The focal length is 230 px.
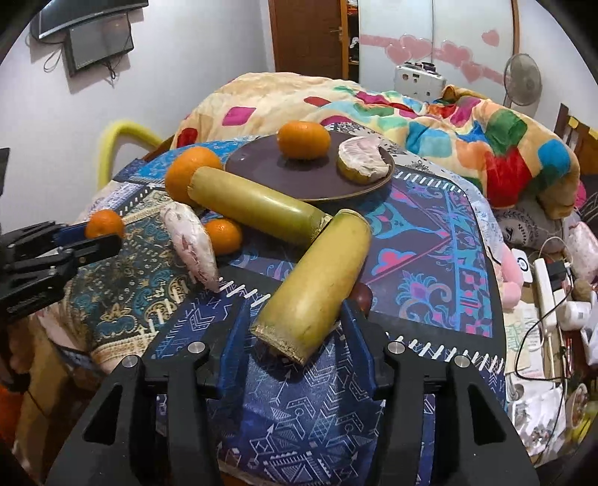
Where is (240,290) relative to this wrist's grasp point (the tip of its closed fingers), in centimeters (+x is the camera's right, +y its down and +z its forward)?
(-3.7, -0.7, 2.6)

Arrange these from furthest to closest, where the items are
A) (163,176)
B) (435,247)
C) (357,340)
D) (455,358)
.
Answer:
(163,176), (435,247), (357,340), (455,358)

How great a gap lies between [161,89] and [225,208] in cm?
155.4

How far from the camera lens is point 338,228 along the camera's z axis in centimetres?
14.9

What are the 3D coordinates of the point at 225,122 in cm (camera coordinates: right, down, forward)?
(-18.7, -35.3, 56.6)

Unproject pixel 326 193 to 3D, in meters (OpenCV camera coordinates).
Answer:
(0.033, -0.052, 0.217)

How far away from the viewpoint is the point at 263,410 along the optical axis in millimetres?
100

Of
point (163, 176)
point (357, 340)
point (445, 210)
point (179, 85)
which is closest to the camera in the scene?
point (357, 340)

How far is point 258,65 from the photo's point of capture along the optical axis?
1.963 metres

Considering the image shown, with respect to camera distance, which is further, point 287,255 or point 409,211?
point 409,211

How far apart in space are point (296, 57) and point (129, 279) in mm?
2811

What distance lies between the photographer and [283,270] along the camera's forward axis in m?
0.166

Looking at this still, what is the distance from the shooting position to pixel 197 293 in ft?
0.510

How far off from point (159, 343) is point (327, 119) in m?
0.483

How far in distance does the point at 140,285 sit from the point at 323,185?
19.8cm

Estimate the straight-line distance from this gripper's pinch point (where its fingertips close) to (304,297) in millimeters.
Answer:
19

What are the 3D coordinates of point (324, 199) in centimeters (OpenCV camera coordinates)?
(2.6, -4.0, 18.3)

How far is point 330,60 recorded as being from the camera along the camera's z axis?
1.844 meters

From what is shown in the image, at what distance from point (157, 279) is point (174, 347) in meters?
0.067

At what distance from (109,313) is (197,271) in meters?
0.098

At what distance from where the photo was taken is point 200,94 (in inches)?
55.17

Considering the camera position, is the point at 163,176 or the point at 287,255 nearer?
the point at 287,255

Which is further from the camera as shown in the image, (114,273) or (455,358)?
(114,273)

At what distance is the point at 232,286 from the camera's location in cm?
15.8

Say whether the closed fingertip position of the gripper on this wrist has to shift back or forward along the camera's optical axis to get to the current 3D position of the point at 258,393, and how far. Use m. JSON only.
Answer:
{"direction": "back", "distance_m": 0.022}

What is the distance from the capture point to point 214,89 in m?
1.521

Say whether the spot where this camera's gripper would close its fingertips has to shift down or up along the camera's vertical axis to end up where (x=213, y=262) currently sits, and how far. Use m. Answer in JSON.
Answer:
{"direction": "up", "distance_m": 0.028}
